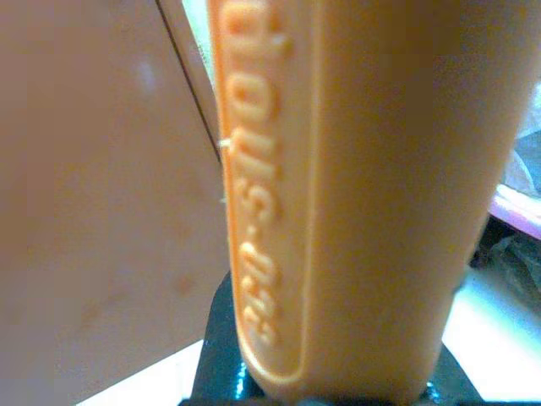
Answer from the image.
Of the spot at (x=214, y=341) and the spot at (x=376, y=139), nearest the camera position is the spot at (x=376, y=139).
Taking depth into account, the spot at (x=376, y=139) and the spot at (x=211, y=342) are 5.6 cm apart.
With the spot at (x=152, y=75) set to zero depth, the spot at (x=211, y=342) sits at -55.8 cm.
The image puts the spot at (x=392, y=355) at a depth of 6.1 cm.
